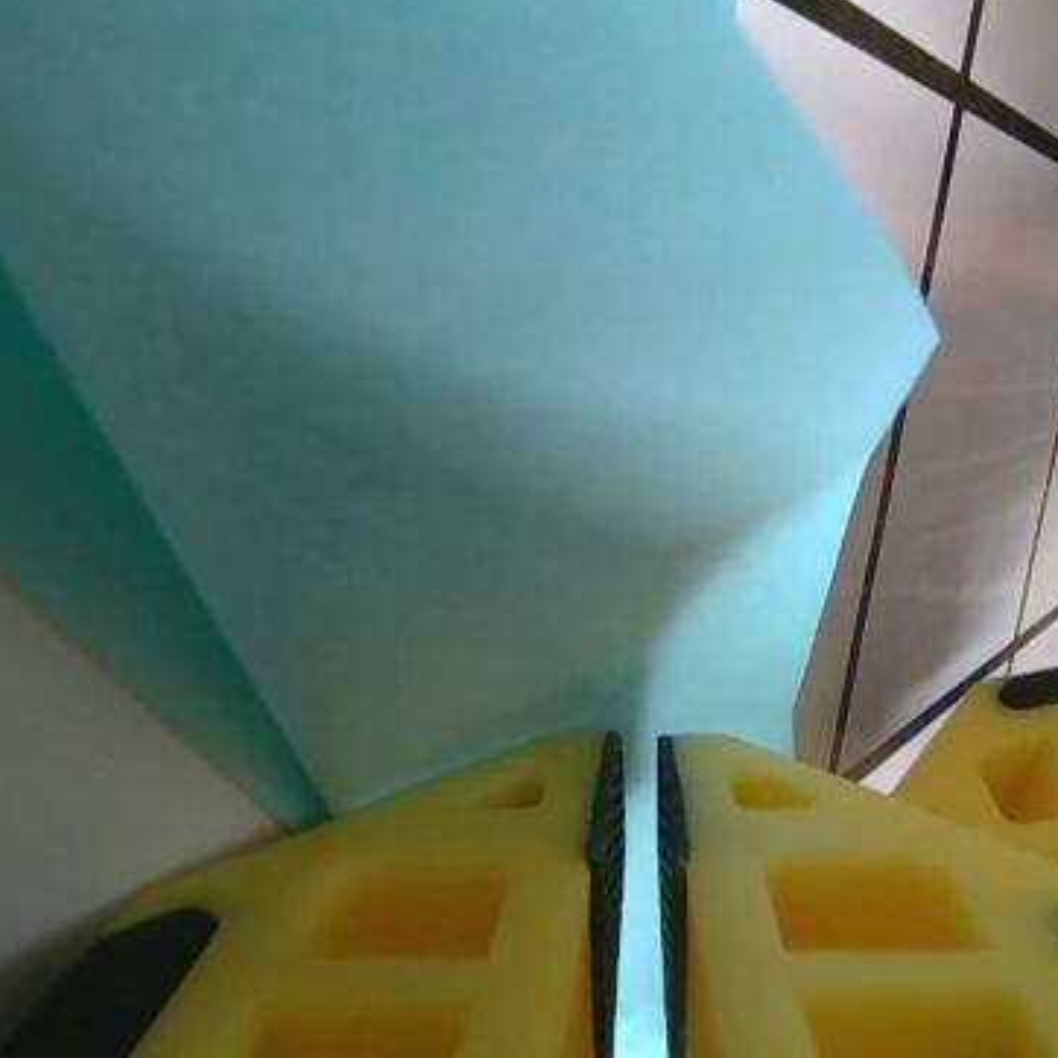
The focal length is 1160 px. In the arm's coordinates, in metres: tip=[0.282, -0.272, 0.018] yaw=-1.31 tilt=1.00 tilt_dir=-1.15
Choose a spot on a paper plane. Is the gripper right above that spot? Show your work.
Paper plane: pixel (337, 182)
Where the gripper would land: (531, 737)
Offset right in the image ≈ -0.016 m
Offset up in the image ≈ 0.050 m
Image right, in the arm's axes = (cos(yaw), sin(yaw)) = (cos(-1.31), sin(-1.31)) = (0.258, -0.966)
Image up, in the arm's axes = (-sin(yaw), cos(yaw)) = (0.966, 0.258)
Move = offset right × image right + offset up × image up = -0.016 × (0.258, -0.966) + 0.050 × (0.966, 0.258) = (0.044, 0.028) m
Goal = tip + move = (0.282, -0.272) + (0.044, 0.028) = (0.326, -0.244) m
Distance to move = √(0.044² + 0.028²) = 0.052 m
Lined up (within 0.02 m)? 0.052 ≥ 0.02, so no
